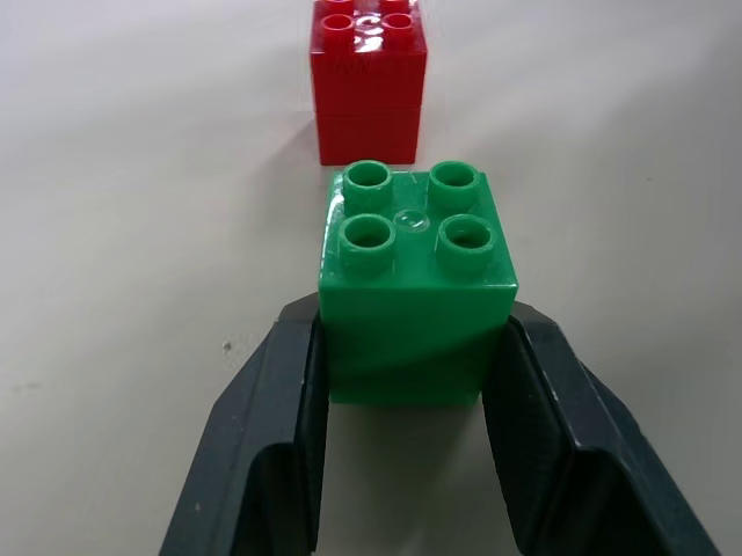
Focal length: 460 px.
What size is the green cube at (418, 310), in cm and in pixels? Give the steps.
Physical span ≈ 4.9 cm
Edges: (418, 173), (418, 404)
Apparent span = 404 − 173 = 231 px
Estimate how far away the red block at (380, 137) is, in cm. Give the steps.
Physical span ≈ 3.2 cm
Edges: (319, 142), (416, 135)
Apparent span = √((416 − 319)² + (142 − 135)²) = 97 px
Distance = focal length × physical span ÷ apparent span = 460 × 3.2 ÷ 97 = 15.2 cm
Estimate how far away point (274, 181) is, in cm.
15.8
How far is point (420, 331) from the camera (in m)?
0.082
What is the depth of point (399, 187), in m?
0.096
